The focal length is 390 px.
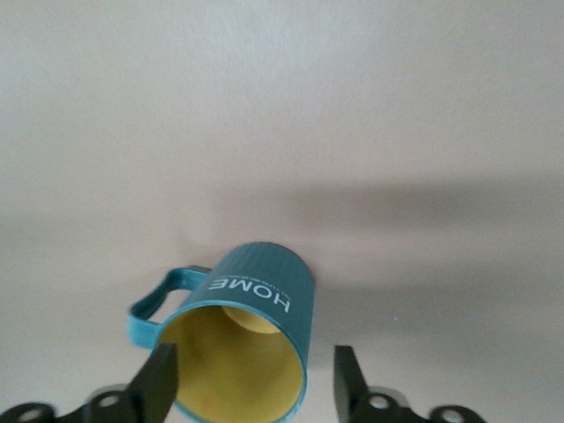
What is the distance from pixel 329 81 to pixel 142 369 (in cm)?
19.2

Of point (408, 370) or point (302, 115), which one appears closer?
point (302, 115)

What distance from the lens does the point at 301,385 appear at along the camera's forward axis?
0.185 metres

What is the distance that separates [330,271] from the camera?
0.273 metres

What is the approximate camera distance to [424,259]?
26.0 centimetres

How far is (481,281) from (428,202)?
67 millimetres

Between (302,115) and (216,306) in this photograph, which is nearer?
(302,115)

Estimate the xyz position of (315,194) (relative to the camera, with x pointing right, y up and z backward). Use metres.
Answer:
(0.023, 0.011, -0.261)

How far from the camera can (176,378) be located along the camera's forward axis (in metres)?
0.154

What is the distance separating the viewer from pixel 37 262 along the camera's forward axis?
0.313m

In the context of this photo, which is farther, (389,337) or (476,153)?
(389,337)

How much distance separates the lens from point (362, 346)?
284 millimetres

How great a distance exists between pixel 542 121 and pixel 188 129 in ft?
0.728

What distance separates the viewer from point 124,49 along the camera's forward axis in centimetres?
25.8

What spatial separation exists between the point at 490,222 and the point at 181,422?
0.299m

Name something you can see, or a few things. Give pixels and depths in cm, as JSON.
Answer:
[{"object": "cup", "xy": [252, 325], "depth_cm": 28.3}]

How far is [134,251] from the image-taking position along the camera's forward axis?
295 millimetres

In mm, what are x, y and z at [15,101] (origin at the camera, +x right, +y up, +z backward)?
(-194, 80, -280)
